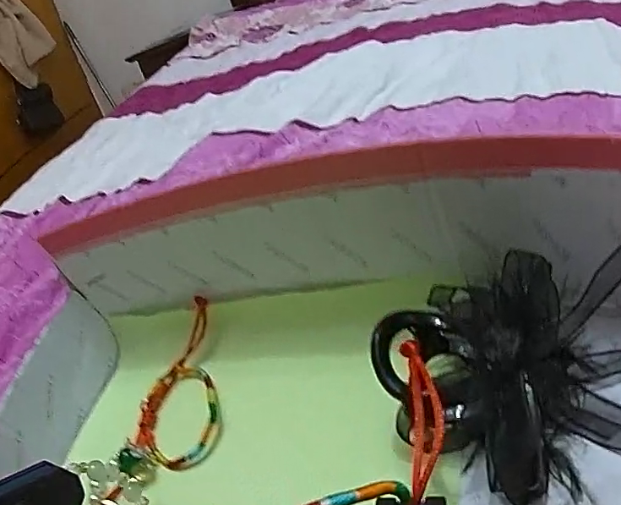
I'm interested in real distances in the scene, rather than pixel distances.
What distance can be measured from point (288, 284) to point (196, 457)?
0.083 metres

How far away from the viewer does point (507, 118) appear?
0.363 meters

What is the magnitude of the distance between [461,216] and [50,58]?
2.450 metres

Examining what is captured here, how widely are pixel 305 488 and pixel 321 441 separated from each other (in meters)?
0.020

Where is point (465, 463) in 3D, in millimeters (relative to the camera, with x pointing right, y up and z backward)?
(51, -69, -155)

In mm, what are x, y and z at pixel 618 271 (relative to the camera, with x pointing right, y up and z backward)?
(94, -2, -141)

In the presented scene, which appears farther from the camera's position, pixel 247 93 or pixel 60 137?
pixel 60 137

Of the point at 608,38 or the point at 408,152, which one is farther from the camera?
the point at 608,38

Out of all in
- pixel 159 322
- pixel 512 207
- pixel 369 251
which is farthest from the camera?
pixel 159 322

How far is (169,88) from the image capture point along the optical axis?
3.155 ft

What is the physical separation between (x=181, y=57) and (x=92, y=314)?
1087 millimetres

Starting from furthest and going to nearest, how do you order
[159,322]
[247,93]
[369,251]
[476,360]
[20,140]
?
[20,140], [247,93], [159,322], [369,251], [476,360]

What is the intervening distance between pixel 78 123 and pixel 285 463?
243.5 cm

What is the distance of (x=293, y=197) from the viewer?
19.1 centimetres

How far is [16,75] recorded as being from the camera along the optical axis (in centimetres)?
185.5

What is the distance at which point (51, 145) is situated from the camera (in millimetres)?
2096

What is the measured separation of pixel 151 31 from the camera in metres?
2.081

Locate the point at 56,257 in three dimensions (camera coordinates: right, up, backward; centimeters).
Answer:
(-13.1, 0.5, -24.6)

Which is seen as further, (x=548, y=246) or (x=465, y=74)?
(x=465, y=74)

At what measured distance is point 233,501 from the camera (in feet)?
0.581

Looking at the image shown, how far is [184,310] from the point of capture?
25.1 centimetres

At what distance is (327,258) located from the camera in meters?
0.210
